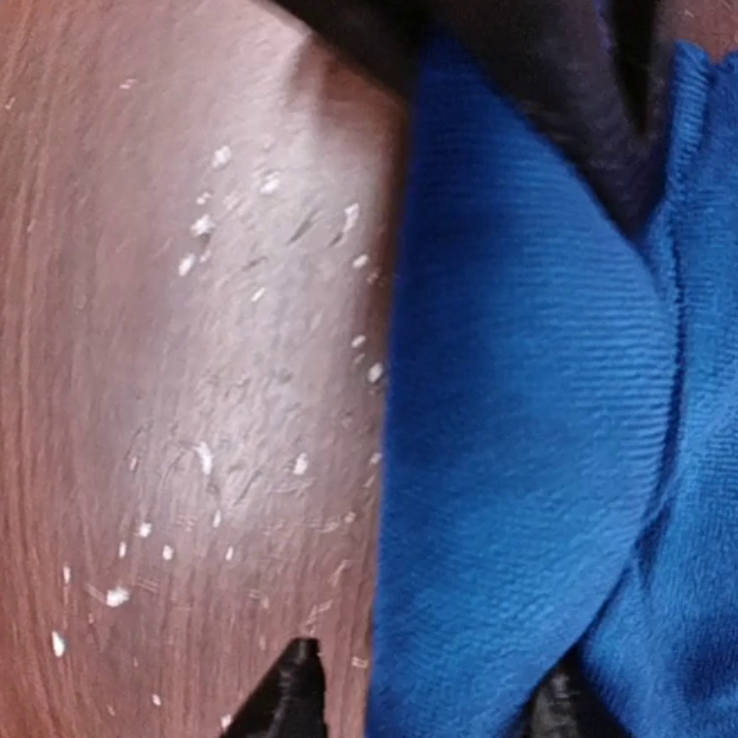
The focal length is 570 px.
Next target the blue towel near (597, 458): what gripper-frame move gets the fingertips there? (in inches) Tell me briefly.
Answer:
0.9 inches right, 1.9 inches up and 0.1 inches back, gripper frame.
